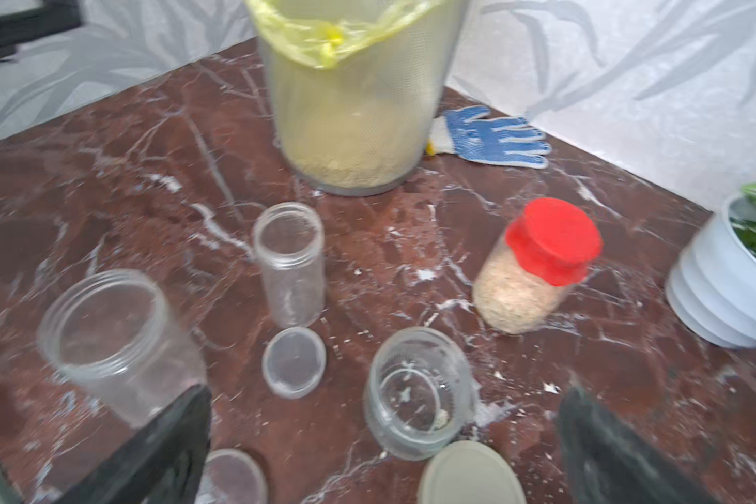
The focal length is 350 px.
<question>to reach the white flower pot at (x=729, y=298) do the jaws go right? Return a boolean.</question>
<answer>True</answer>
<question>How far is the red-capped jar displaced sideways from the gripper fingers?</question>
<answer>Right: 12.9 centimetres.</answer>
<question>Question for the scene: gripper goes 50 centimetres ahead in its facing direction — is the white flower pot still beyond it? Return a boolean.</question>
<answer>False</answer>
<question>Measured only along the gripper's pointing direction, how far away from the fingertips is the red-capped jar?</question>
<answer>17.1 centimetres.</answer>
